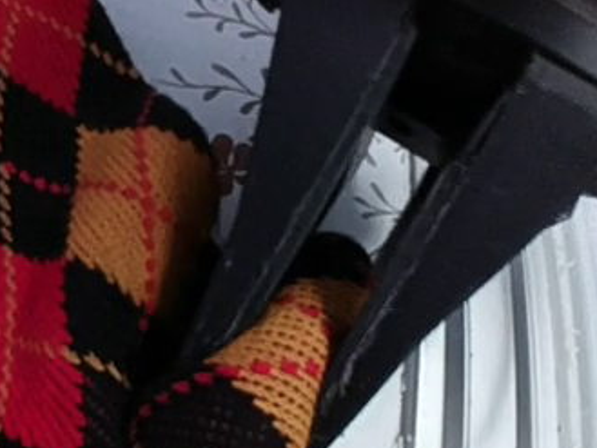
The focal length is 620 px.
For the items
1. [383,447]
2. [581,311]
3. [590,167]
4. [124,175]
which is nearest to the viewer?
[590,167]

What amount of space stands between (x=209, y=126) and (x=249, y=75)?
0.025m

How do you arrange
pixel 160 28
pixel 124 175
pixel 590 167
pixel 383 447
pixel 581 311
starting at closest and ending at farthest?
pixel 590 167 < pixel 124 175 < pixel 383 447 < pixel 160 28 < pixel 581 311

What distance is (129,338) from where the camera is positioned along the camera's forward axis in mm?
97

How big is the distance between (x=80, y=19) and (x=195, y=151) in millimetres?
41

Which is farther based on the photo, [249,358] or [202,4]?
[202,4]

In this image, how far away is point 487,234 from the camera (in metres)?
0.089

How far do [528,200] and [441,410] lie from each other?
8.5cm

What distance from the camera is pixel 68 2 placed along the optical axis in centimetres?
12.4

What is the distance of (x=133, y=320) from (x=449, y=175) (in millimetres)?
56

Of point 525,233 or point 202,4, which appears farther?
point 202,4

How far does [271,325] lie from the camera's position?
0.096m

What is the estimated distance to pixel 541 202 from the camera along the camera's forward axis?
3.42 inches

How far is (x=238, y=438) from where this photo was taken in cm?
8.4

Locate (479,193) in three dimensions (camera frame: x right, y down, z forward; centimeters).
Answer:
(2.7, -0.4, 8.8)

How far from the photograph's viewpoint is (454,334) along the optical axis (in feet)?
0.556

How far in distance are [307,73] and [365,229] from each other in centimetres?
8.4

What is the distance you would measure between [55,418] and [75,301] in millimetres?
20

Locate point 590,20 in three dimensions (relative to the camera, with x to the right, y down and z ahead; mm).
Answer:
(49, -33, 92)

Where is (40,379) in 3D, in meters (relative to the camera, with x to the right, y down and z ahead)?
(-0.040, 0.025, 0.089)

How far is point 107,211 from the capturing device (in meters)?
0.107

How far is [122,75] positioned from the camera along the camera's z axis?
12.6 cm

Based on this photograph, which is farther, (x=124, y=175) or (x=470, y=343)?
(x=470, y=343)
